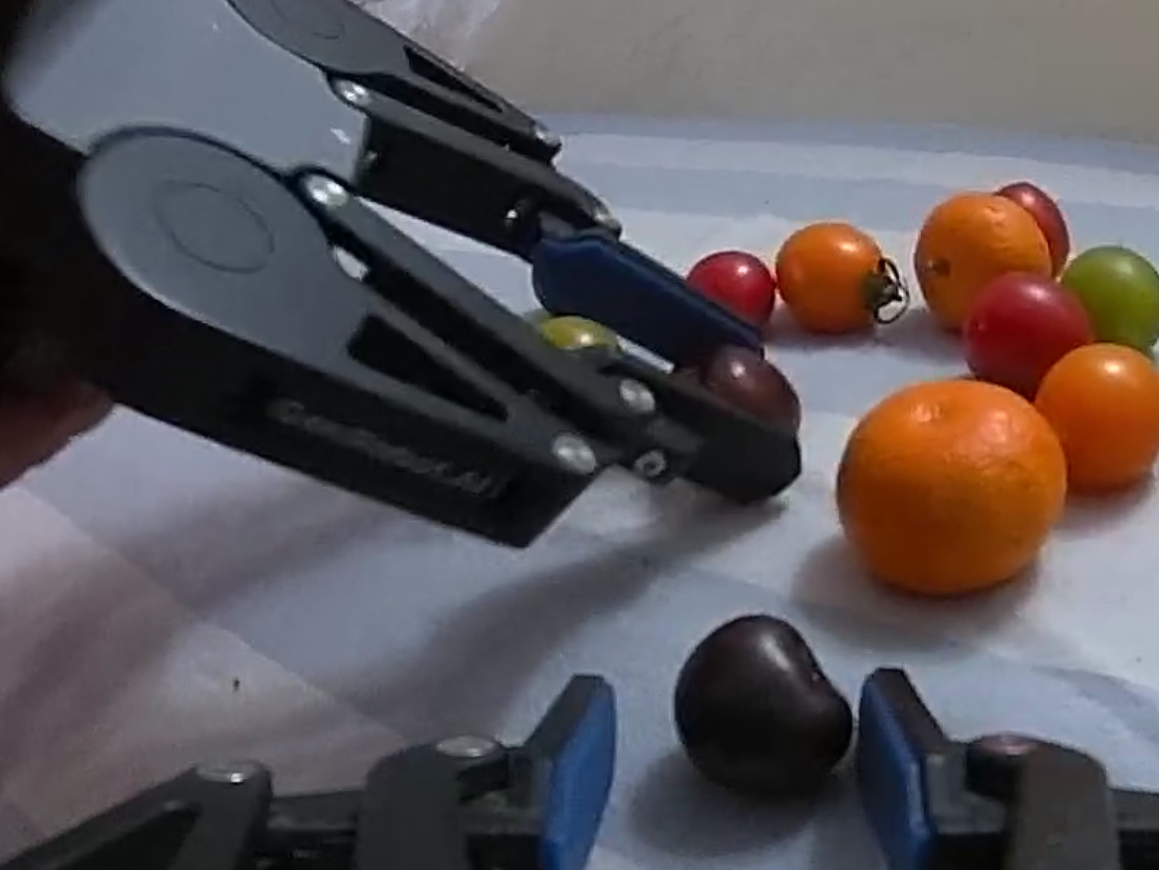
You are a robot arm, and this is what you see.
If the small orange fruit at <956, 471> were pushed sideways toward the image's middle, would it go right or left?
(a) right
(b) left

(b) left

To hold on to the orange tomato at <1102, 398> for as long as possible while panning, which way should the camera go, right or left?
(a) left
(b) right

(b) right

